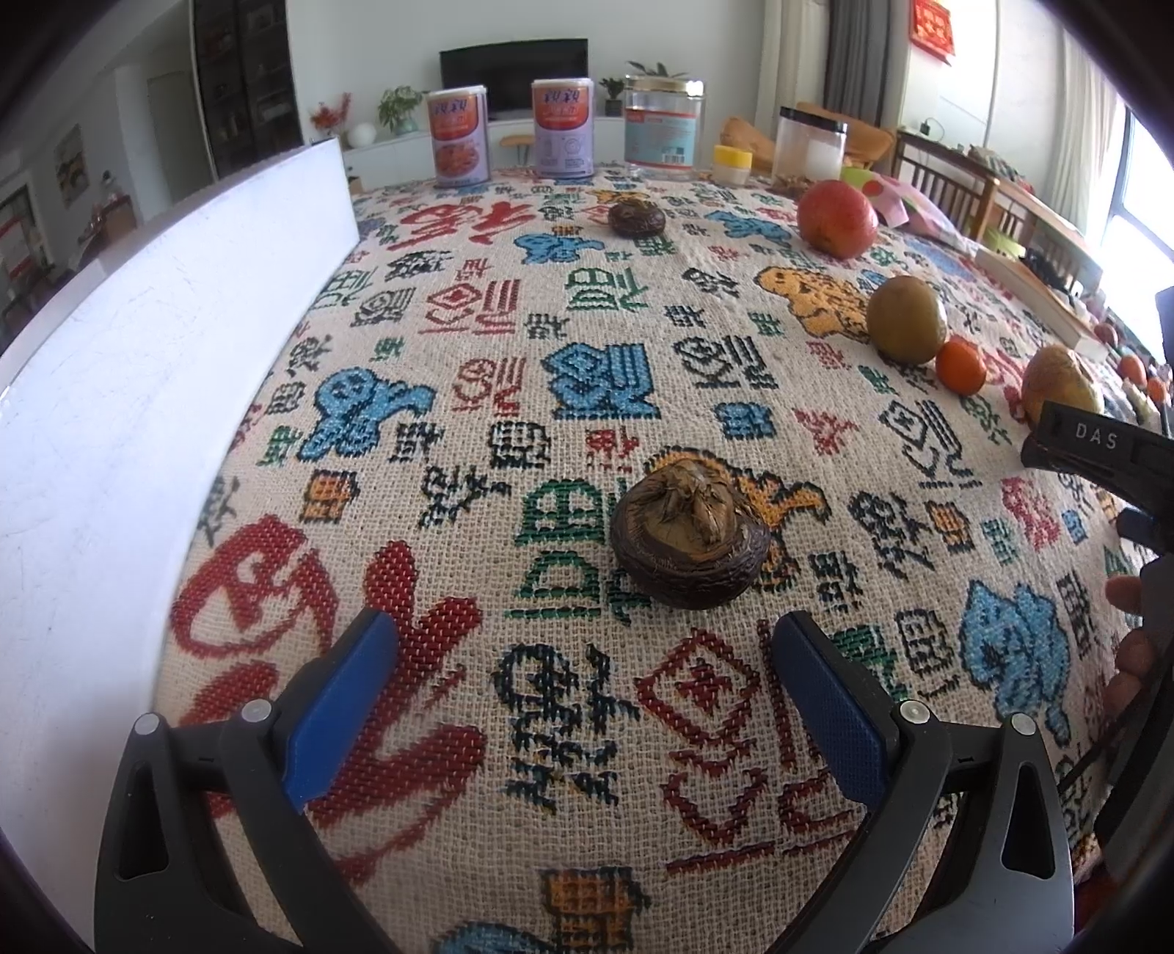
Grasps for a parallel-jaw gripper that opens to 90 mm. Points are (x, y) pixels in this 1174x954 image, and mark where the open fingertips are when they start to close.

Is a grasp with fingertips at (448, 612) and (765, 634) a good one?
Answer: No

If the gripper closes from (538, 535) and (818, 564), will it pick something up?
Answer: Yes

